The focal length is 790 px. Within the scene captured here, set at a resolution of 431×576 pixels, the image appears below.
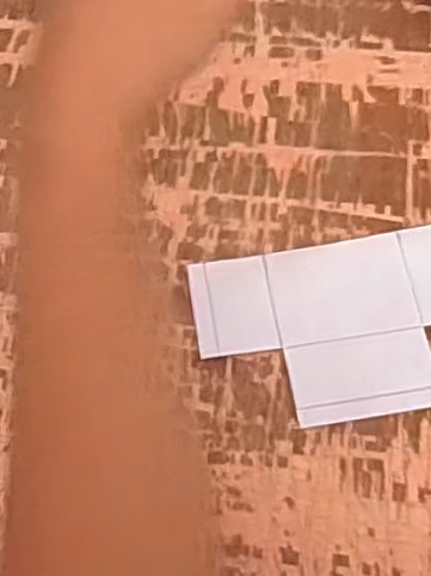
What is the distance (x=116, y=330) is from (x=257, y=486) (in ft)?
0.567

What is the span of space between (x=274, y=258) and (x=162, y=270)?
6.7 centimetres

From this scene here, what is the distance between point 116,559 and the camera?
0.292 m

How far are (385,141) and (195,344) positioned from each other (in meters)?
0.182

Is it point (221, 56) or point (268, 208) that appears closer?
point (268, 208)

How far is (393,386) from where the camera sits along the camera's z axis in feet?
1.432

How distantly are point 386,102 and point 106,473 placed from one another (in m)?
0.337

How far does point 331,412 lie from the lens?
17.03 inches

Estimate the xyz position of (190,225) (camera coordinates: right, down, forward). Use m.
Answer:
(-0.015, -0.039, 0.487)

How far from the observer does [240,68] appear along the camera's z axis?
0.543 m

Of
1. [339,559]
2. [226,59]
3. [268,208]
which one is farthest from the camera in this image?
[226,59]

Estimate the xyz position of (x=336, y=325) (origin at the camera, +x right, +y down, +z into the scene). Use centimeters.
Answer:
(6.9, 2.1, 45.3)

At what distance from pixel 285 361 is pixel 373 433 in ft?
0.199

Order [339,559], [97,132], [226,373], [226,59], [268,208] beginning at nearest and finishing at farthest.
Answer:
[97,132] → [339,559] → [226,373] → [268,208] → [226,59]

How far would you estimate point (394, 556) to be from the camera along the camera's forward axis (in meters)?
0.401

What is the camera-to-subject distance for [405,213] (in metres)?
0.484

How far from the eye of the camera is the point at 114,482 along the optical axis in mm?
290

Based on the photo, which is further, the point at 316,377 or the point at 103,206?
the point at 316,377

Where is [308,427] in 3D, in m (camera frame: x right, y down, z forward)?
(0.050, 0.075, 0.430)

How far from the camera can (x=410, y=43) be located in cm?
54.3

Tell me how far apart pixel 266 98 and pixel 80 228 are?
0.298 metres

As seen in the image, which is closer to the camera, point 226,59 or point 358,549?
point 358,549

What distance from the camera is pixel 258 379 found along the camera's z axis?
44.3cm
